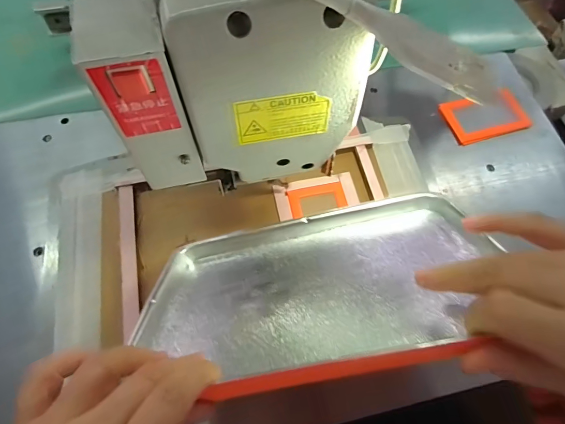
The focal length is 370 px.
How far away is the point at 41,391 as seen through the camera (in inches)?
7.52

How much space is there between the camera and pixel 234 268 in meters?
0.337

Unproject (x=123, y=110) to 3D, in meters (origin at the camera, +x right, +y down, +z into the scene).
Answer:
(-0.089, -0.057, 0.209)

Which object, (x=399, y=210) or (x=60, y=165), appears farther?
(x=60, y=165)

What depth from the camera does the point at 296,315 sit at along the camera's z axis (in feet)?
0.863

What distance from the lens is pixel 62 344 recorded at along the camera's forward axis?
34.7 cm

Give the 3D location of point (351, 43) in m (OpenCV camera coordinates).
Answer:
(0.038, -0.092, 0.198)

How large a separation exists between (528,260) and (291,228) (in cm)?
21.7

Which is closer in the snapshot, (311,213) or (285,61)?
(285,61)

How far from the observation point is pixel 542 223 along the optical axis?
19.5 centimetres

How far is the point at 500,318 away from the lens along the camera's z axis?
0.172 metres

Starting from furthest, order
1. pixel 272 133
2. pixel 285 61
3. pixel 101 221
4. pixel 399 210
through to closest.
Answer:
pixel 101 221
pixel 399 210
pixel 272 133
pixel 285 61

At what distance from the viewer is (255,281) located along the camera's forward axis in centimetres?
31.4

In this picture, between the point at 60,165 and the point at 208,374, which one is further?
the point at 60,165

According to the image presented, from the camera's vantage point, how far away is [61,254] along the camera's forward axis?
0.383 metres

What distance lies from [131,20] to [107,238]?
267 mm

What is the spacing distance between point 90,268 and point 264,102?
0.271 meters

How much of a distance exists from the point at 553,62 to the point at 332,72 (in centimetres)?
68.4

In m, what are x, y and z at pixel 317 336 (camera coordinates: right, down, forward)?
(0.023, 0.081, 0.240)

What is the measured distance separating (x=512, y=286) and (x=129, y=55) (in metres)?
0.219

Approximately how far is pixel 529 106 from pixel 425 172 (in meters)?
0.182

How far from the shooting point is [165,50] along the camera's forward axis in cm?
18.6

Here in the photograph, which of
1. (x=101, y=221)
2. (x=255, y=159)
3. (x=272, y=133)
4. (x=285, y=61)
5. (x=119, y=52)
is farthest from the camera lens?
(x=101, y=221)
